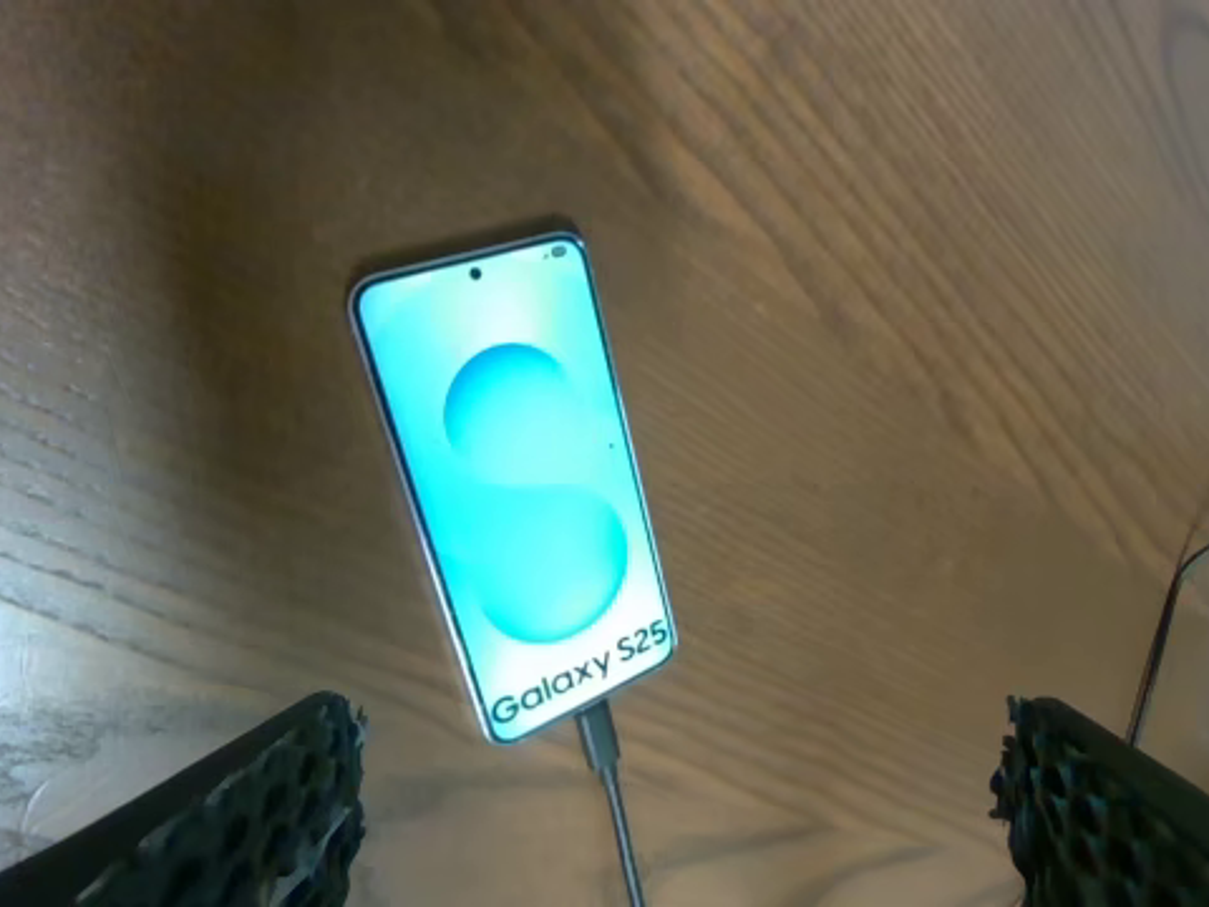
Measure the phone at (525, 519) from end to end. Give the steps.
Actual span ≈ 14.4 cm
Edge pixels: (461, 252), (572, 710)
Span in pixels = sqrt((572 - 461)^2 + (710 - 252)^2) = 471 px
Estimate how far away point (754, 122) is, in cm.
27.7
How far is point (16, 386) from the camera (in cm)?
17.8
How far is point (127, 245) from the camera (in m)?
0.185
